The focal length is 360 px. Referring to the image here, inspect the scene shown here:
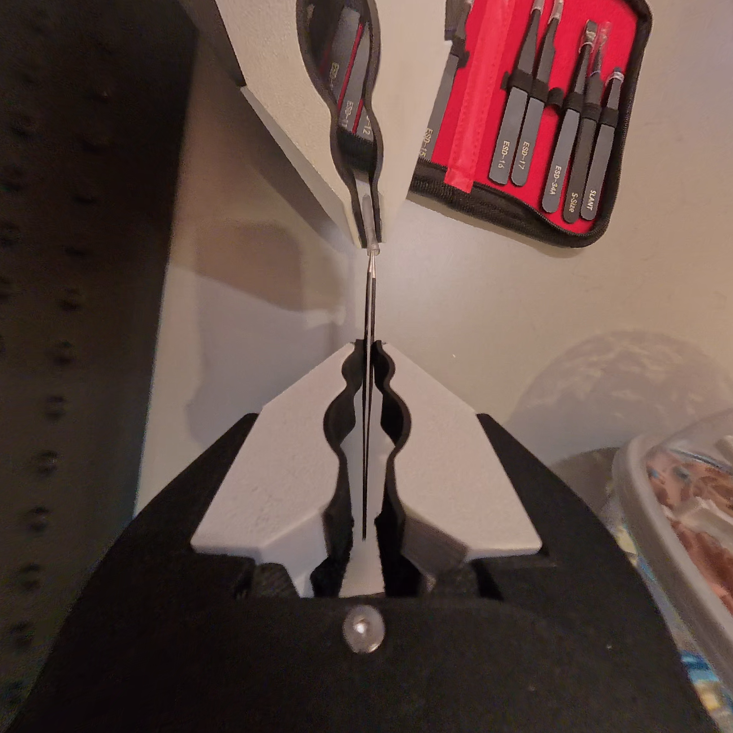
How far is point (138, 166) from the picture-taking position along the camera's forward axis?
0.518ft

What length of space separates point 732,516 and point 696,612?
0.148 ft

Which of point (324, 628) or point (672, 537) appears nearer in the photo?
point (324, 628)

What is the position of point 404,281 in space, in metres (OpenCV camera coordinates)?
(0.020, -0.045, 0.196)

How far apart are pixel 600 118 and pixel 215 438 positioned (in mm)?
276

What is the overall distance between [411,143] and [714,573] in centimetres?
16.7

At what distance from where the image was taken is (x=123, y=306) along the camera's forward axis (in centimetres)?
15.4

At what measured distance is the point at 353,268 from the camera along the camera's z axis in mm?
191

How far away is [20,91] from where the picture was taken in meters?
0.147

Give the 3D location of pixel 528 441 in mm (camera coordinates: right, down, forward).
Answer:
(92, 44, 205)

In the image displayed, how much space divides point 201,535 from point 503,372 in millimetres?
179

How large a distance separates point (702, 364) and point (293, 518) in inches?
11.19

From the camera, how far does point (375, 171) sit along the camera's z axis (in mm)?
126

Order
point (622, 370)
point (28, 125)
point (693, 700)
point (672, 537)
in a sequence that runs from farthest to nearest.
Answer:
point (622, 370)
point (28, 125)
point (672, 537)
point (693, 700)

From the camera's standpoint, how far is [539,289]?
8.34 inches

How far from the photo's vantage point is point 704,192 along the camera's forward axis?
0.240 m

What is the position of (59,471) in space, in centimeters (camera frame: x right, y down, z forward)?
(-12.1, 4.1, 14.1)

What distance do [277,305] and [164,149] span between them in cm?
8.2

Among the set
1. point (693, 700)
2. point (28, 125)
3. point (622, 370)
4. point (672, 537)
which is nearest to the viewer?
point (693, 700)

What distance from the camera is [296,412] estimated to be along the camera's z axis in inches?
3.71

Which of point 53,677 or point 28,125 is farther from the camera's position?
point 28,125

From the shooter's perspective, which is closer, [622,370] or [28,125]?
[28,125]

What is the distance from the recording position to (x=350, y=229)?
143 mm
